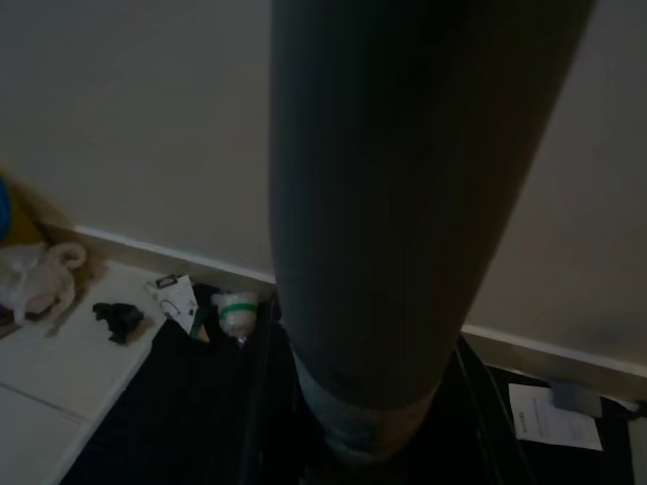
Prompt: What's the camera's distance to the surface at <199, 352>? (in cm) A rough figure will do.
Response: 85 cm

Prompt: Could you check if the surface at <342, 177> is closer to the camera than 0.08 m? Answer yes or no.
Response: Yes

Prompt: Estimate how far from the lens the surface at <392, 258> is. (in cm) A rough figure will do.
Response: 5 cm

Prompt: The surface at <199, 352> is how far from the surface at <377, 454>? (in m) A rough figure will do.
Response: 0.85 m

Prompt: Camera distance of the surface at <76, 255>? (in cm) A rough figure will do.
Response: 101 cm

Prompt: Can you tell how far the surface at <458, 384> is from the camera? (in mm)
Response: 67 mm

